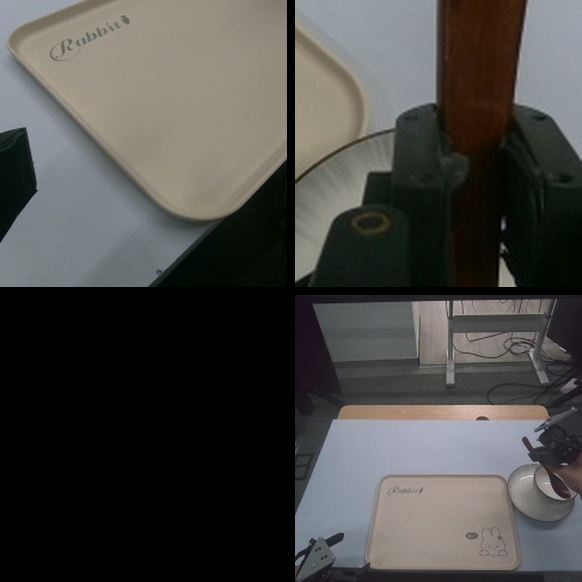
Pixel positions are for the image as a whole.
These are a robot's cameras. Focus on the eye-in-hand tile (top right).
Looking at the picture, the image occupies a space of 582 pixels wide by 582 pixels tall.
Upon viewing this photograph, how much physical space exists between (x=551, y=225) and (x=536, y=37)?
0.223 meters

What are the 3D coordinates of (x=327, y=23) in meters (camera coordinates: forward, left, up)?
(0.268, 0.062, 0.067)

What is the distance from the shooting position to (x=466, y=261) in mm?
110

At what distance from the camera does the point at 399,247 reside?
6.7cm

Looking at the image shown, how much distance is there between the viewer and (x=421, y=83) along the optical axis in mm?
270

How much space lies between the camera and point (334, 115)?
255 mm

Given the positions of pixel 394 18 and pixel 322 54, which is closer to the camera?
pixel 322 54

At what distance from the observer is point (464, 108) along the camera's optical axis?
3.67 inches

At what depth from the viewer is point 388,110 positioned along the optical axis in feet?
0.867

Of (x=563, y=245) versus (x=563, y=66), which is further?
(x=563, y=66)

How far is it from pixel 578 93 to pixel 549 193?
0.218m

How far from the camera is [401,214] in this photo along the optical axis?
0.245 ft

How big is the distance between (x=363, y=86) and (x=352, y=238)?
18.5 centimetres

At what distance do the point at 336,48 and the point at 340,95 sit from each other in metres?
0.029

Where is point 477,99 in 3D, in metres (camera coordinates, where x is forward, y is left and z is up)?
(0.093, -0.007, 0.008)

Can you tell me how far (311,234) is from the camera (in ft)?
0.762

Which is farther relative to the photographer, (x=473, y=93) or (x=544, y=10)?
(x=544, y=10)

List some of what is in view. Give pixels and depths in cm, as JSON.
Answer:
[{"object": "brown wooden spoon", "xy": [482, 52], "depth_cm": 8.9}]
